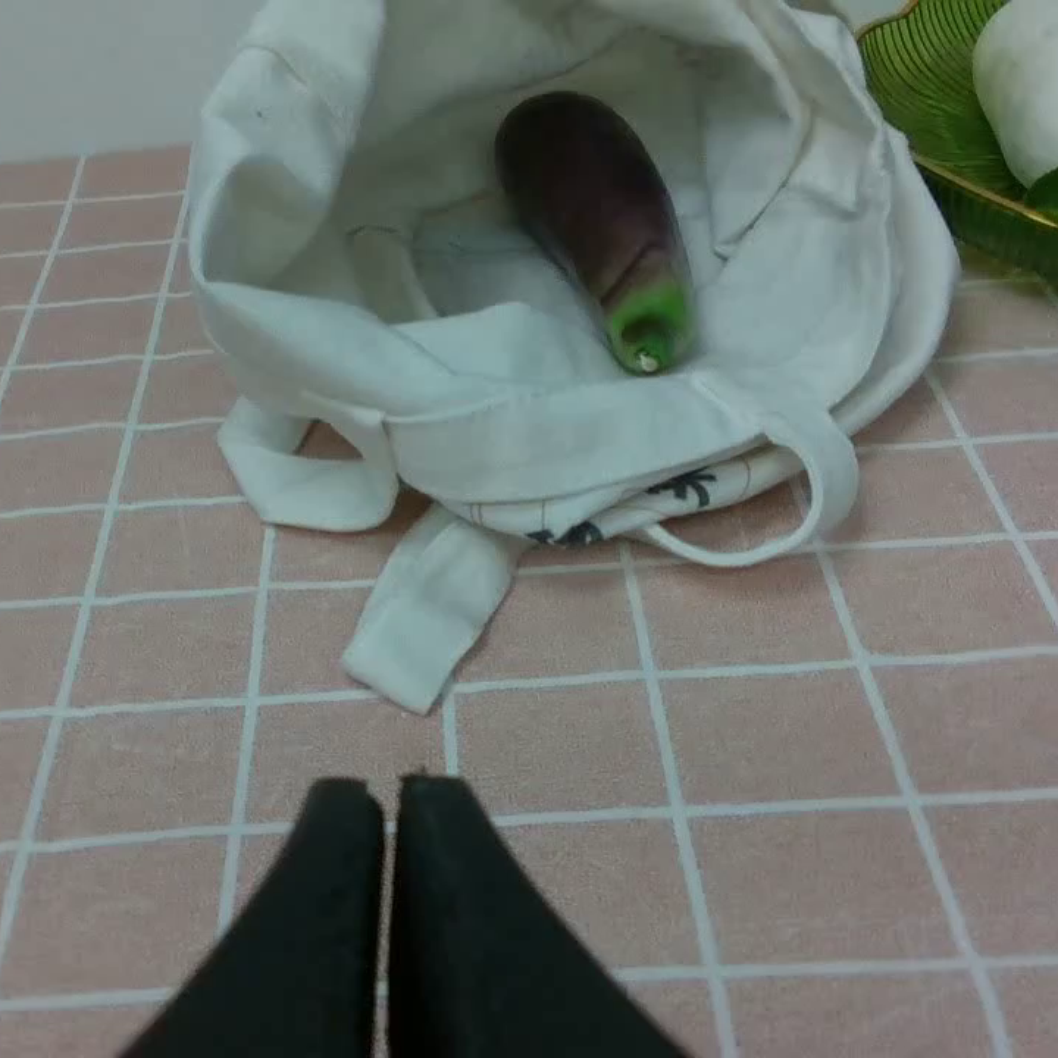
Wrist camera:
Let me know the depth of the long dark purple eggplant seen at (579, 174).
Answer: 401 mm.
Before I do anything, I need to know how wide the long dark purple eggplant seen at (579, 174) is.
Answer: 38 mm.
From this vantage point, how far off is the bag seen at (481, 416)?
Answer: 290 mm.
